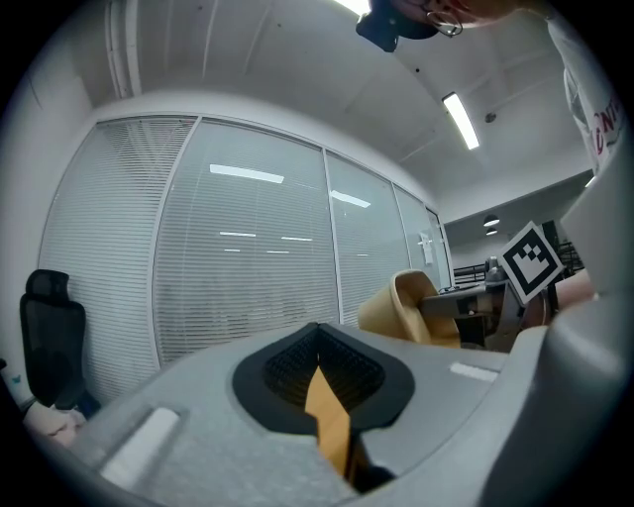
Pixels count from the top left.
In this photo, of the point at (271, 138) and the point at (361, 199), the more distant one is the point at (361, 199).
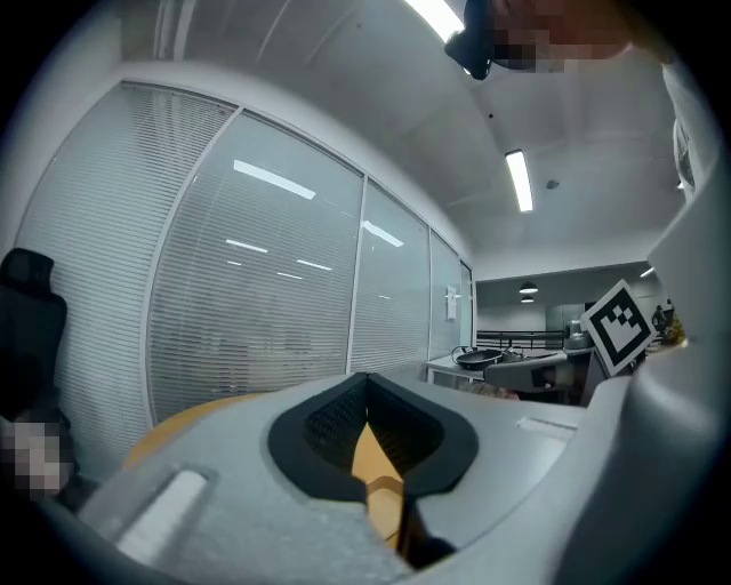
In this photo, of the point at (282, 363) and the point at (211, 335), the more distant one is the point at (282, 363).
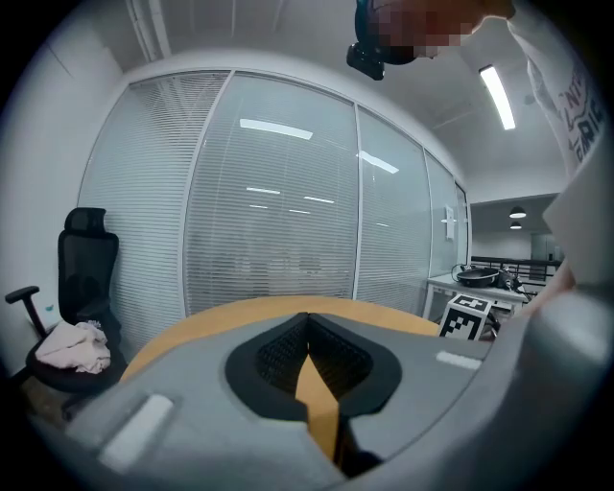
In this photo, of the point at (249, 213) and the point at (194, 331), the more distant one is the point at (249, 213).
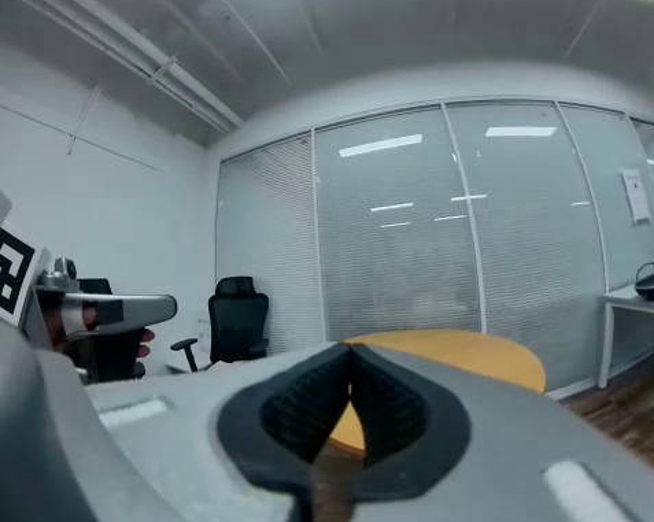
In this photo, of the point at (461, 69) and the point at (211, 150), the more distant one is the point at (211, 150).
